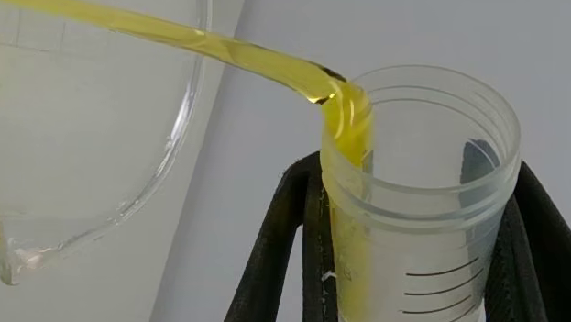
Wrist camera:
**Question:** depth of the thin yellow stream at (131, 25)
In millimetres, please. Tell me briefly.
**Answer:** Estimated at 289 mm.

**Question:** What's the range from the camera to the point at (524, 281)? In millimetres, please. Tell me briefly.
**Answer:** Approximately 112 mm.

**Question:** By how much does the camera's distance to the point at (533, 138) exceed its distance to the point at (68, 54)? In millimetres, please. Tell me briefly.
**Answer:** 99 mm farther.

**Question:** closer one? the point at (232, 156) / the point at (144, 8)
Tell me briefly.
**Answer:** Closer: the point at (144, 8)

**Question:** Now determine: the point at (64, 299) or the point at (204, 138), which is farther from the camera? Answer in a sentence.
**Answer:** The point at (204, 138) is the farther one.

**Question:** How much distance lies between the point at (524, 281) and the thin yellow stream at (131, 25), point to point? In millimetres, please. Tell me briefly.
**Answer:** 229 mm

